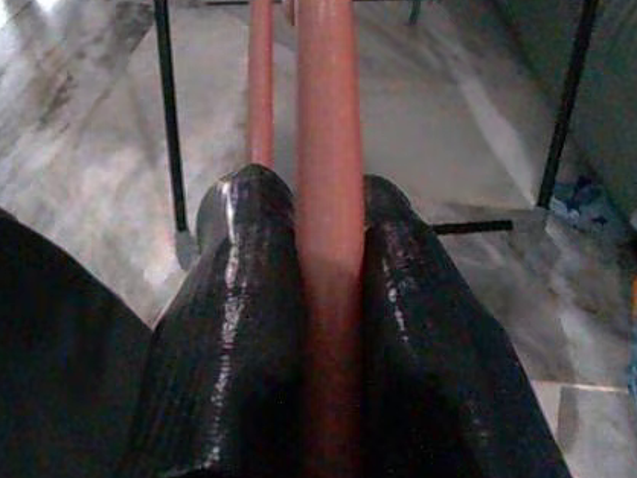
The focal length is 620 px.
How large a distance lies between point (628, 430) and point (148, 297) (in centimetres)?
60.6

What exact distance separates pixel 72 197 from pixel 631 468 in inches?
31.45

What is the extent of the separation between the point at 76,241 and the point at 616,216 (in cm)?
76.7

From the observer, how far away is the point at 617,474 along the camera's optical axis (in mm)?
750

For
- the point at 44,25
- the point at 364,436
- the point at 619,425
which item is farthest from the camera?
the point at 44,25

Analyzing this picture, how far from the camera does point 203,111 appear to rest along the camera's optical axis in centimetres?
101.5

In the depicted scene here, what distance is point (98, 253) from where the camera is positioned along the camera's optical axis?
0.848 meters

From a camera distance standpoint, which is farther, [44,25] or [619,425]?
[44,25]

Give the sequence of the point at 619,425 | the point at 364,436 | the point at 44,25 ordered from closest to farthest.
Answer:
the point at 364,436 < the point at 619,425 < the point at 44,25

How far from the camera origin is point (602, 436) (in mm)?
773

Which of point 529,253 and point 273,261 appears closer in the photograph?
point 273,261

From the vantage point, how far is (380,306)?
0.065m

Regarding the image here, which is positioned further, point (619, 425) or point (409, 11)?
point (409, 11)

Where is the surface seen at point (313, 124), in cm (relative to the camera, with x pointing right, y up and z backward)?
(-0.1, 1.4, -7.3)

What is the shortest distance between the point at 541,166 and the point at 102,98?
2.388 ft

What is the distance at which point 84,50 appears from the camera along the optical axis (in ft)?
3.544

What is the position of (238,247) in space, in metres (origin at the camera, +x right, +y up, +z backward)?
(-0.009, -0.001, -0.067)

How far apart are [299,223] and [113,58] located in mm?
1119

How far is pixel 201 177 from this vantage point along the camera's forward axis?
3.076 feet

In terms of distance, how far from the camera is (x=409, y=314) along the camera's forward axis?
63mm

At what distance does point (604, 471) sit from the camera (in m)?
0.749

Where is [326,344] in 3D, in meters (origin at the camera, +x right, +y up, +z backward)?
(0.001, -0.011, -0.068)

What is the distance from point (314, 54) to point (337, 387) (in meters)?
0.039
